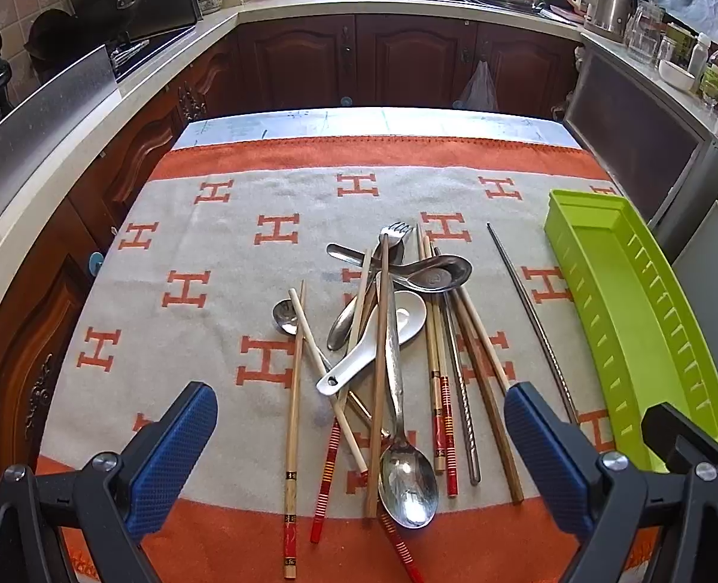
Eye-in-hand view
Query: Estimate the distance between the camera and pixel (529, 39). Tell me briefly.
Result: 86 cm, roughly.
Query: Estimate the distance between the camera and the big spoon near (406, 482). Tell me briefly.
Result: 21 cm, roughly.
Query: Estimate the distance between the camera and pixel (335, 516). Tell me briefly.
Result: 21 cm, roughly.
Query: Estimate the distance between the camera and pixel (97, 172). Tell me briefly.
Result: 42 cm, roughly.
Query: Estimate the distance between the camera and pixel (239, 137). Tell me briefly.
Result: 50 cm, roughly.
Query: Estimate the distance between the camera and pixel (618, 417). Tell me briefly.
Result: 23 cm, roughly.
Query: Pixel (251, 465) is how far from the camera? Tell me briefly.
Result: Approximately 23 cm.
